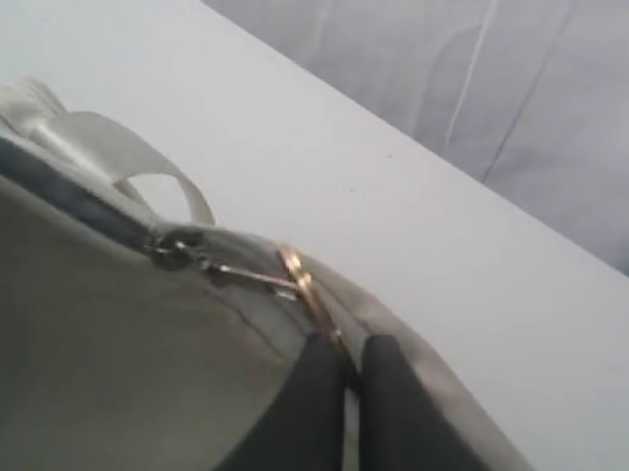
Q: For this photo, is pixel [268, 429] or pixel [459, 119] closer to the camera?
A: pixel [268, 429]
Q: Using depth, how far is pixel [602, 387] from pixel [339, 134] (millimeters)? Leave out the unit.
A: 248
Q: When you look at this picture and think about how far things are from the camera, which would you say is nearer, pixel [602, 387] or pixel [431, 27]?
A: pixel [602, 387]
Q: Tell me how far into the scene pixel [339, 134] sits, measured from the camera. Measure in millimeters. Leave out the unit.
A: 500
Q: I need to know if pixel [195, 63] is closer than 1000mm to the camera.
A: yes
Q: depth of pixel [264, 429]
Measure in millimeters. Leave out the unit.
A: 86
Q: How far do you reckon pixel [195, 63] is from pixel [268, 429] (millimeters)? Leave out the unit.
A: 485
